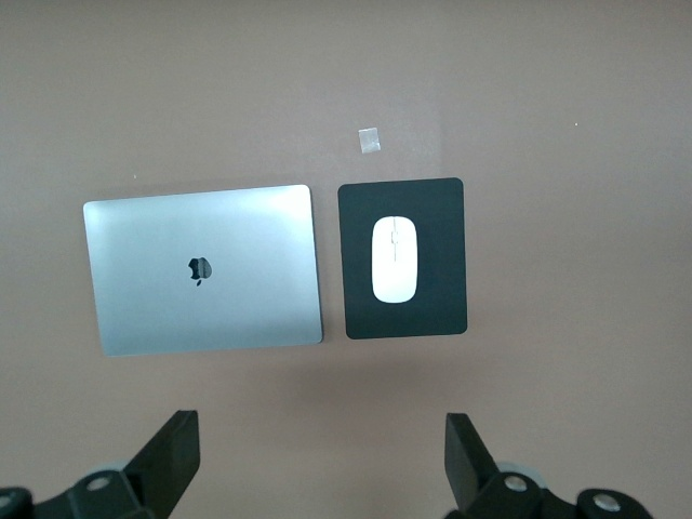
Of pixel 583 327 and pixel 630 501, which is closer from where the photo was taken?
pixel 630 501

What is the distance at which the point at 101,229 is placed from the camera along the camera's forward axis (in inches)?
21.82

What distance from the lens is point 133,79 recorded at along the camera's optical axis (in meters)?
0.538

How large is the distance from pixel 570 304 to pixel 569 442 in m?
0.196

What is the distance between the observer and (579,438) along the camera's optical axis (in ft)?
1.892

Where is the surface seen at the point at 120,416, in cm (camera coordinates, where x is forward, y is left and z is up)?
(59.3, 32.7, -21.8)

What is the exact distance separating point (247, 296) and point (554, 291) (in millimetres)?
408

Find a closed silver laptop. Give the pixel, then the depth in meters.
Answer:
(202, 270), 0.555 meters

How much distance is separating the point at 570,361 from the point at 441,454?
8.59 inches

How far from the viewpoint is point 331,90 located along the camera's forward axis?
0.533 meters

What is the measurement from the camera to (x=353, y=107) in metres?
0.534

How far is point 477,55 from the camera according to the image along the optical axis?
52.2 cm

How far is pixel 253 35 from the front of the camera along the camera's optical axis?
528 mm

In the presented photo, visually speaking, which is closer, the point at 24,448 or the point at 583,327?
the point at 583,327

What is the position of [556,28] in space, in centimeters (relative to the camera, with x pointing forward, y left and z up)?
(51.6, -25.7, 29.3)

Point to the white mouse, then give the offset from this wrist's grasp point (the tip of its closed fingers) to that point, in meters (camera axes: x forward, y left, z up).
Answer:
[394,260], offset (0.390, -0.069, 0.068)

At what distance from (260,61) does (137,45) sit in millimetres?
159

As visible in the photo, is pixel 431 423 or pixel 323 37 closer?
pixel 323 37

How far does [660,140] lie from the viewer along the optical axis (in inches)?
20.78
